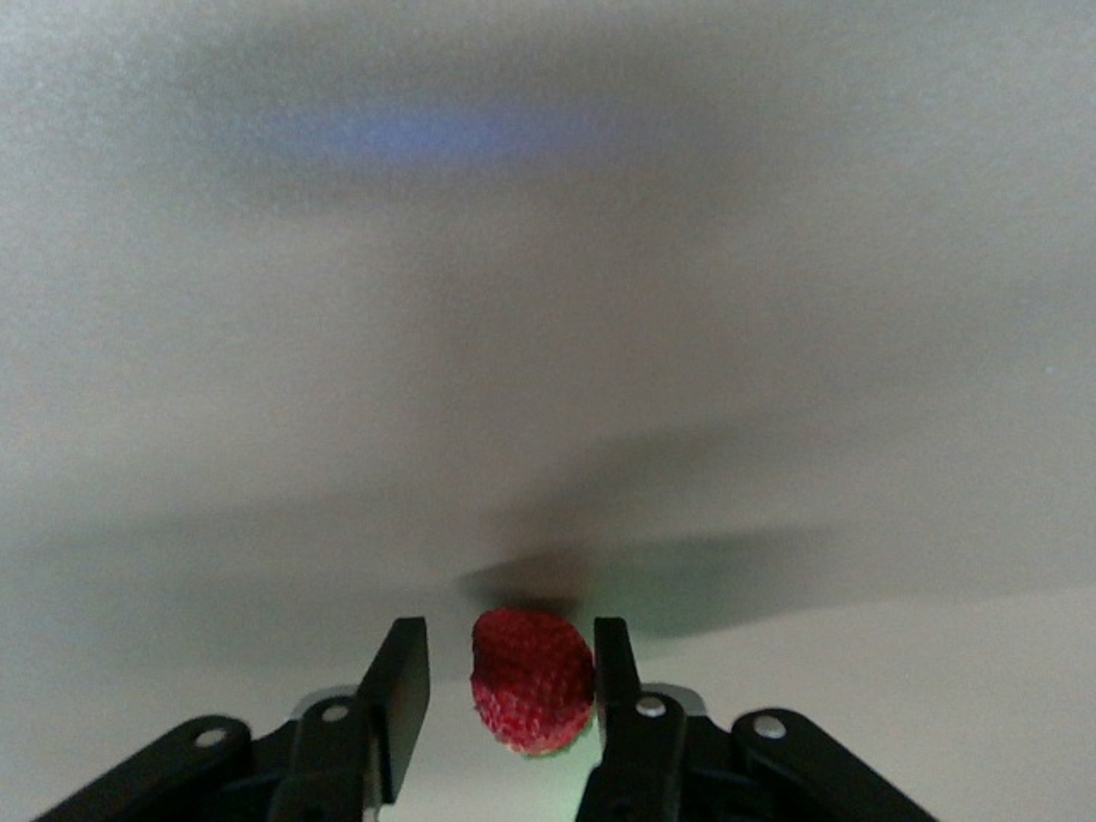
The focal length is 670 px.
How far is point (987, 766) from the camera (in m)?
0.193
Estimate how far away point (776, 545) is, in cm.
14.8
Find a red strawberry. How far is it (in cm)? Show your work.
Position in the image: (535, 663)
Edge pixels: (532, 612), (532, 754)
Size in the image = 754 − 612 = 142 px
True size ≈ 2.9 cm
Distance from the camera = focal length × true size / size in the image = 670 × 2.9 / 142 = 13.7 cm
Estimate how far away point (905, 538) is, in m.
0.144
